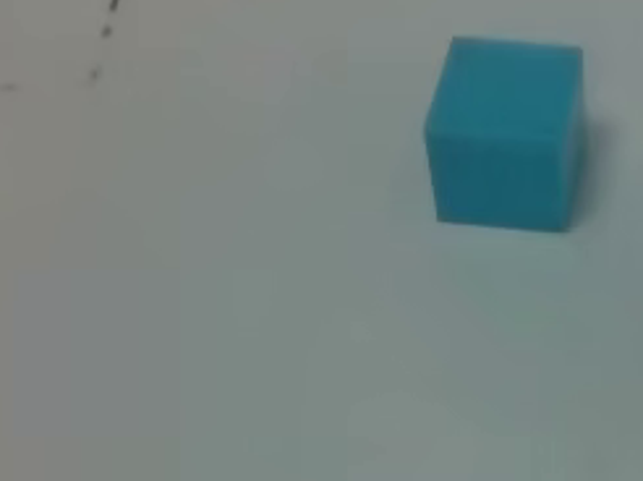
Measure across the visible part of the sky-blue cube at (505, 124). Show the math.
True size ≈ 5.1 cm
Edges: (497, 225), (513, 43)
Size in the image = √((513 − 497)² + (225 − 43)²) = 183 px
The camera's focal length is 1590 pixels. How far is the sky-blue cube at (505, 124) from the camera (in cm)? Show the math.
Depth = focal length × true size / size in the image = 1590 × 5.1 / 183 = 44.3 cm
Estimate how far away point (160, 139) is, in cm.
47.9
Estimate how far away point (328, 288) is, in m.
0.442
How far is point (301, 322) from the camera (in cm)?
43.5
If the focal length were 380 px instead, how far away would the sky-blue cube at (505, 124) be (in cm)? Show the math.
Depth = focal length × true size / size in the image = 380 × 5.1 / 183 = 10.6 cm
